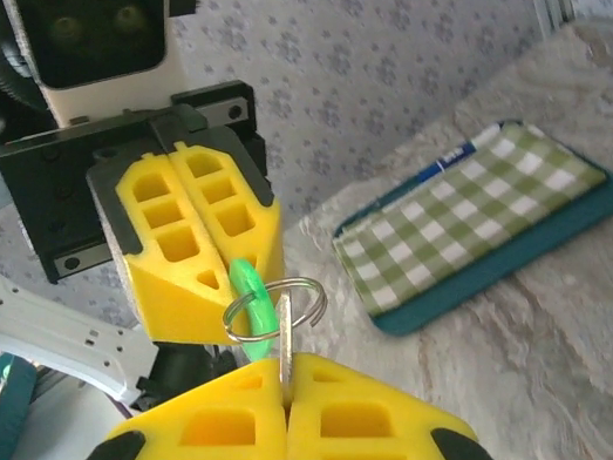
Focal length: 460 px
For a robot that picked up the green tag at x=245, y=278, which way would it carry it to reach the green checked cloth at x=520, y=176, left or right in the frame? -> Right
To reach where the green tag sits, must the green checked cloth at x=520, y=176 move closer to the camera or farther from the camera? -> Closer
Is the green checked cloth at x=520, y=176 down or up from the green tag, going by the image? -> Up
